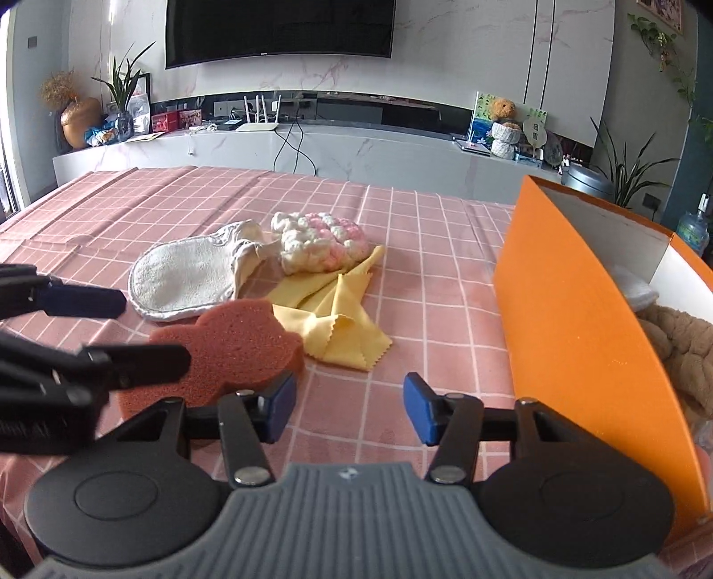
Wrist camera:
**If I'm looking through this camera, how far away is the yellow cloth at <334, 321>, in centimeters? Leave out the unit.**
22.3

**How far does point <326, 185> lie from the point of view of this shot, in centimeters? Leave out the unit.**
49.7

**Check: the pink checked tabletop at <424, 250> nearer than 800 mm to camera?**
yes

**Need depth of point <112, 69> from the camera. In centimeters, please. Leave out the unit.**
129.5

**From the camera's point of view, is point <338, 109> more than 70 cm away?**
yes

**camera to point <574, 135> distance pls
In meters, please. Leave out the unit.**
1.313

